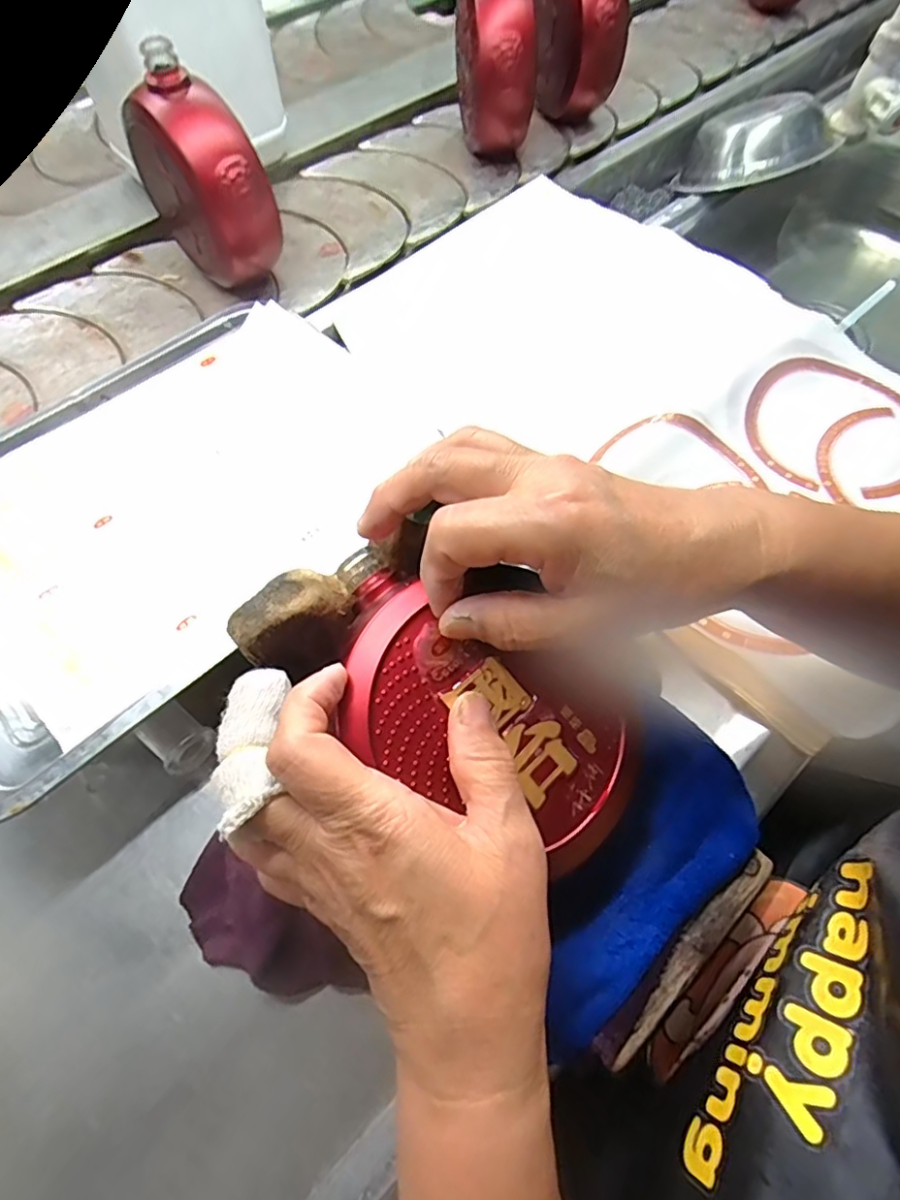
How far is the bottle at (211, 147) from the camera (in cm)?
47.6
